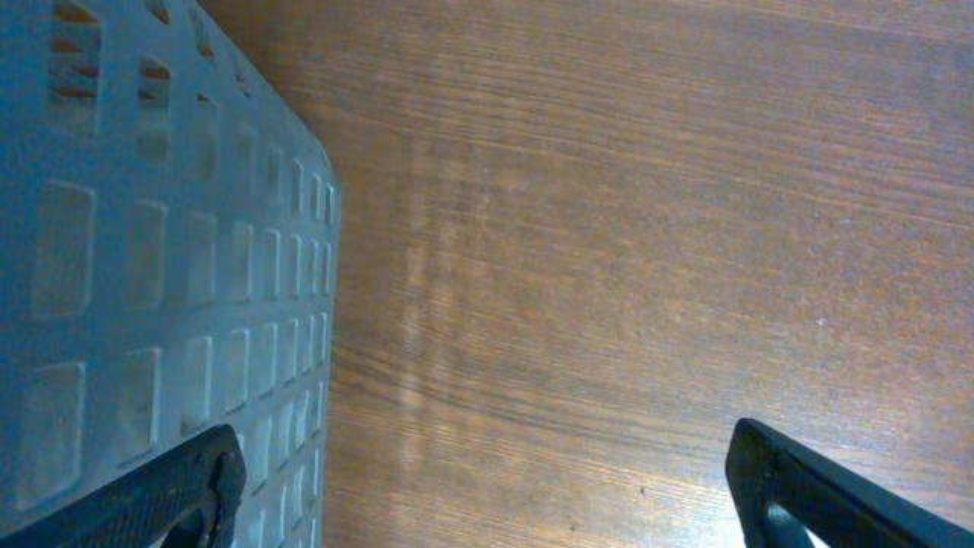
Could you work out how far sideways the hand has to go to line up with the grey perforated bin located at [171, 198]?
Left 0.082 metres
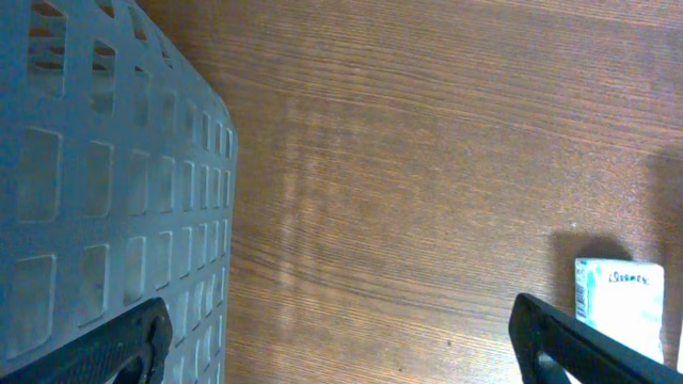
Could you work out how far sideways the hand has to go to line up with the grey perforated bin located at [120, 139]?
Left 0.086 metres
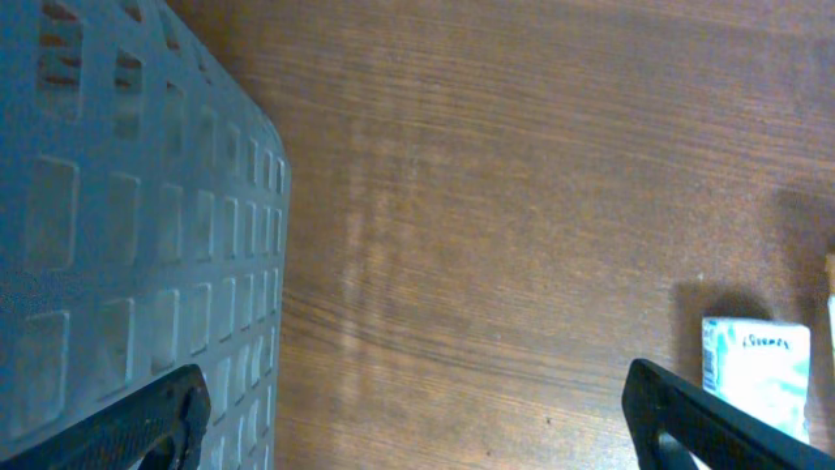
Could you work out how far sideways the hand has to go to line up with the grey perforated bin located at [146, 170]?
Left 0.087 metres
